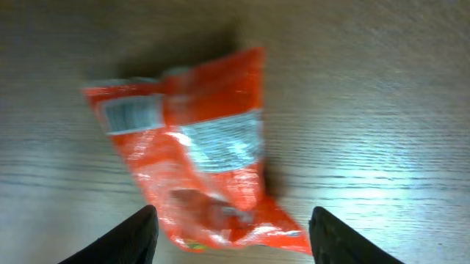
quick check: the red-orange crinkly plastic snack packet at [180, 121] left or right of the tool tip left
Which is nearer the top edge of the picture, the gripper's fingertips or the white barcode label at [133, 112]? the white barcode label at [133, 112]
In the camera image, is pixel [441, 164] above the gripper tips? yes
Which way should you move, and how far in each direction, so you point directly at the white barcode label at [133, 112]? left 54 mm / up 27 mm
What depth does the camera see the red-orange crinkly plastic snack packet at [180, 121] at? 122 mm
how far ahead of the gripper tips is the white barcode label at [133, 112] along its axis 49 mm
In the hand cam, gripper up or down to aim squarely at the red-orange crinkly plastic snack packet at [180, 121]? up
